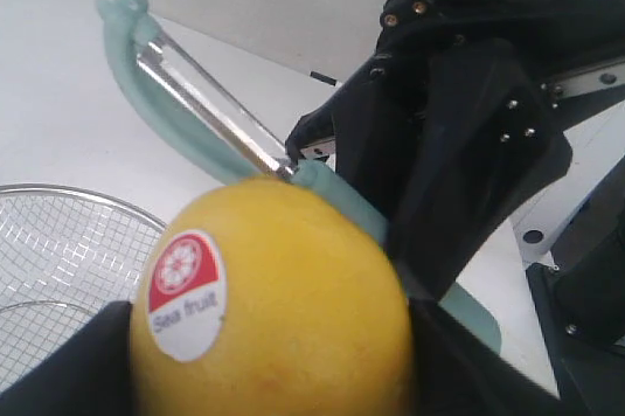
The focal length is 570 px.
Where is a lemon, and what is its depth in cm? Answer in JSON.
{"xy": [278, 342], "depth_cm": 9.3}
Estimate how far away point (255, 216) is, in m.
0.11
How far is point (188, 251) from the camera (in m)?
0.10
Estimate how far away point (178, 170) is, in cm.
52.1
